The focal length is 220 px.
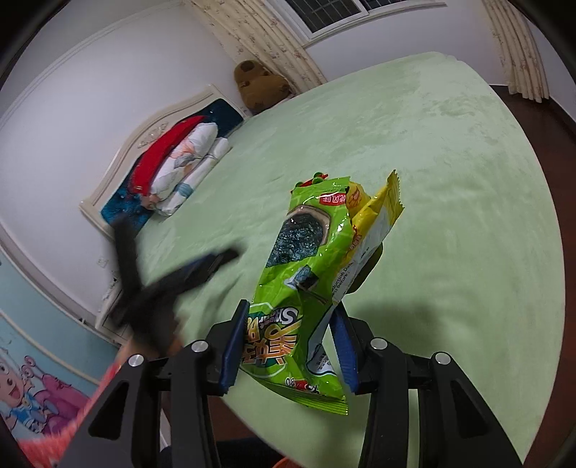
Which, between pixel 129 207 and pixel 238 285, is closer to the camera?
pixel 238 285

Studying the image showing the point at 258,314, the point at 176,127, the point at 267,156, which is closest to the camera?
the point at 258,314

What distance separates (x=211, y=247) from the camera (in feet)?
1.577

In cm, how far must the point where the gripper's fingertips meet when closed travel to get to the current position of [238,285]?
21.2

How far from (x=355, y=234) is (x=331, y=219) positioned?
0.49 inches

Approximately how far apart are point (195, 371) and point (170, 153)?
1.450m

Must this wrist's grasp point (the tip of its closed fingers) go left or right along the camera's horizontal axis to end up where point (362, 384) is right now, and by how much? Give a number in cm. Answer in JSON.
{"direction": "right", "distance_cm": 2.2}

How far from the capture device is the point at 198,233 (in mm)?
612

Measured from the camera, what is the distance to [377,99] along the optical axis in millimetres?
524

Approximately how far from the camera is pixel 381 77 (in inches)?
27.55

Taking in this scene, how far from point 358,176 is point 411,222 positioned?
14.3cm

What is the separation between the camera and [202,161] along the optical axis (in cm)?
127.8

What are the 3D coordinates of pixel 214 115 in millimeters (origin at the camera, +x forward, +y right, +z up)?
(1781, -740, 1328)

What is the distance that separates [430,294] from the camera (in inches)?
6.19

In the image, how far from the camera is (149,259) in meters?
0.848

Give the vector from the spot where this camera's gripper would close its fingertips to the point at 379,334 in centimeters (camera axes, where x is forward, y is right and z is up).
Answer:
(3.6, 7.3, -3.3)

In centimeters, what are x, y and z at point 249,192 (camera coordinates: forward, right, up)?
(56.4, -10.7, 15.3)

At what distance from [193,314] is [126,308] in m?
0.205

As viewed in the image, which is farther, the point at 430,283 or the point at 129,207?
the point at 129,207

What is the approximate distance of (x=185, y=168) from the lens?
1190 millimetres

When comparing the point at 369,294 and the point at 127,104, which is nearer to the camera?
the point at 369,294

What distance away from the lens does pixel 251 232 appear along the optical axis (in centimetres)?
41.3

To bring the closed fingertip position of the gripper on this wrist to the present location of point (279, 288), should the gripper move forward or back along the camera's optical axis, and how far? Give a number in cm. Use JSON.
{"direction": "back", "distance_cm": 3.5}

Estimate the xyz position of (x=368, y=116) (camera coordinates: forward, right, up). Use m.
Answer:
(0.471, 0.202, 0.349)

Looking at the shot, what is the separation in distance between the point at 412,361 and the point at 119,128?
88.71 inches

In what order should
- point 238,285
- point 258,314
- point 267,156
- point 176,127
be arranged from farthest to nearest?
1. point 176,127
2. point 267,156
3. point 238,285
4. point 258,314

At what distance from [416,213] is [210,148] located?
144.3 cm
